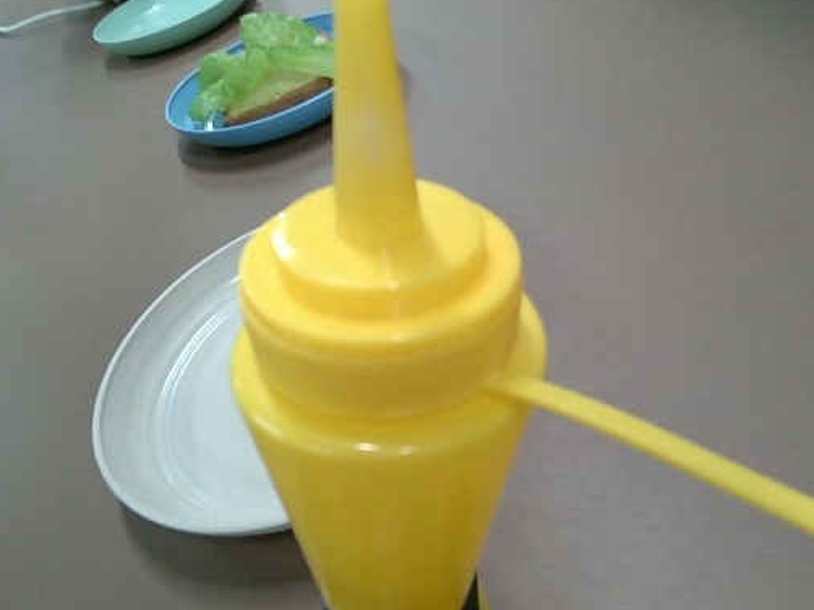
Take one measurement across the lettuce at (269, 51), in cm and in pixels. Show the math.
Actual span ≈ 10.9 cm
Edge pixels: (198, 77), (321, 34)
Span in the image = sqrt((321 - 198)^2 + (77 - 34)^2) = 130 px
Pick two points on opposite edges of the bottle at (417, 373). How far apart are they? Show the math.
Actual span ≈ 3.3 cm
Edge pixels: (246, 323), (526, 406)
Span in the image = sqrt((526 - 246)^2 + (406 - 323)^2) = 292 px
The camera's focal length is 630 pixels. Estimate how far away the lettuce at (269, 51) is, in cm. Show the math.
Distance from the camera = focal length * actual span / span in the image = 630 * 10.9 / 130 = 52.8 cm
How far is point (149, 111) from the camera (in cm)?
60.1
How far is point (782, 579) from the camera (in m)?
0.194
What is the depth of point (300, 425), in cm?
6.9
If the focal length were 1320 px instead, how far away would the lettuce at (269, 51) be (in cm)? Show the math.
Distance from the camera = focal length * actual span / span in the image = 1320 * 10.9 / 130 = 110.7 cm
